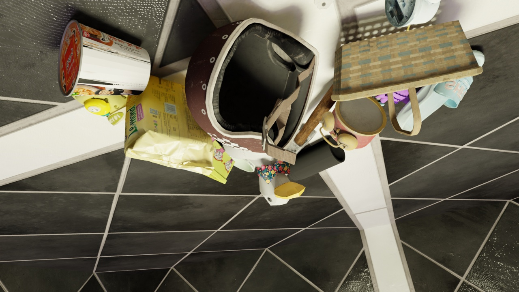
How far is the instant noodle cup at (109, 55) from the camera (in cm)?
64.2
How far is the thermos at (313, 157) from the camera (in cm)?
118.0
